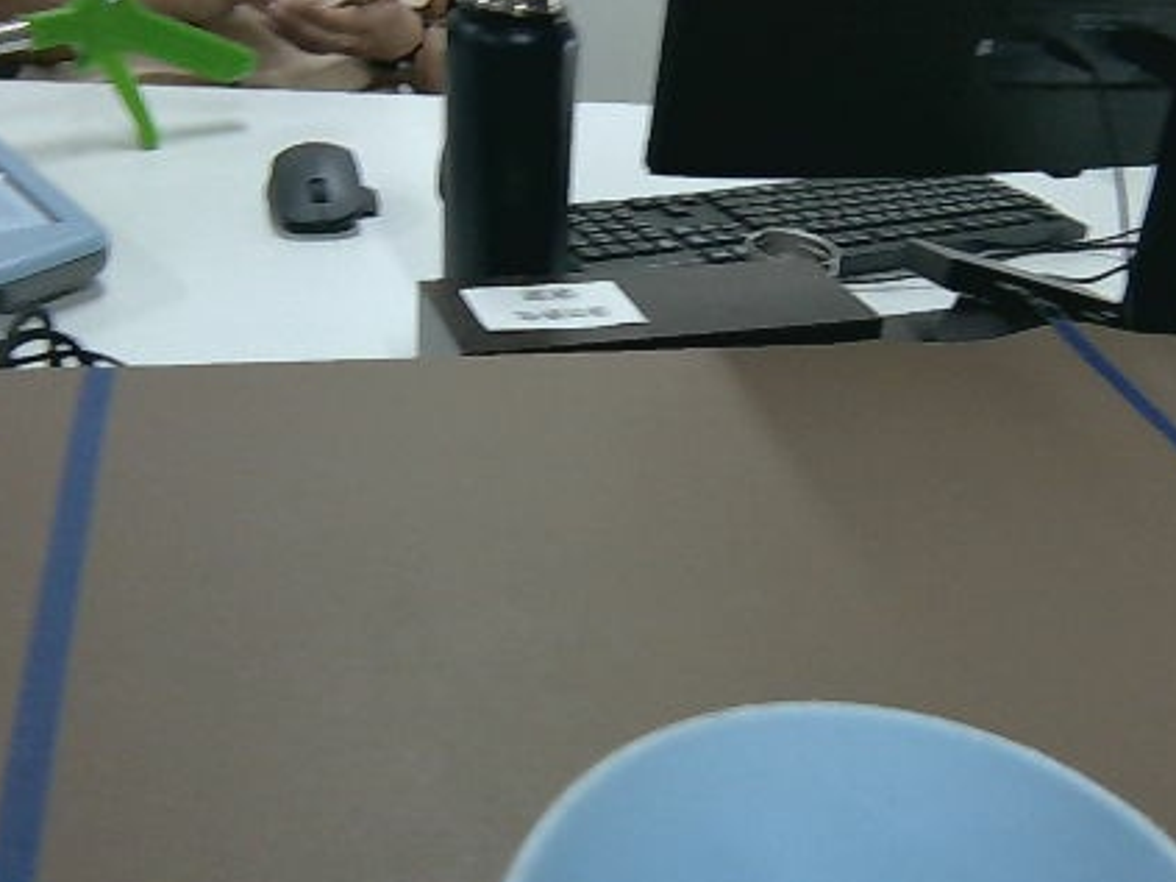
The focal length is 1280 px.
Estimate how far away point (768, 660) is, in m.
0.372
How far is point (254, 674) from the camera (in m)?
0.336
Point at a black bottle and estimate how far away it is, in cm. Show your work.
Location: (510, 34)
Endpoints: (449, 99), (571, 105)
Size in pixels = sqrt((571 - 449)^2 + (105 - 99)^2) = 122 px
Actual size: about 5.9 cm
Depth = focal length * actual size / size in pixels = 1280 * 5.9 / 122 = 61.9 cm
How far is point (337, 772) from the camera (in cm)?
30.9
